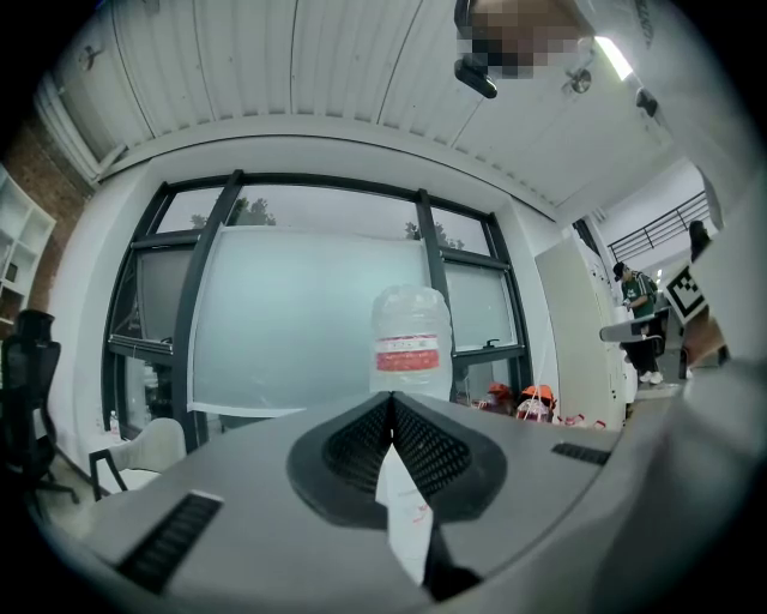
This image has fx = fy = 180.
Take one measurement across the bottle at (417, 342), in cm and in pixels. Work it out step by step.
Real size ≈ 24.9 cm
Edge pixels: (372, 341), (450, 343)
Size in pixels = √((450 − 372)² + (343 − 341)²) = 78 px
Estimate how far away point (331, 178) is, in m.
1.344
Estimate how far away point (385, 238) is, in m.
1.343
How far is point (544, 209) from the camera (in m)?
1.782
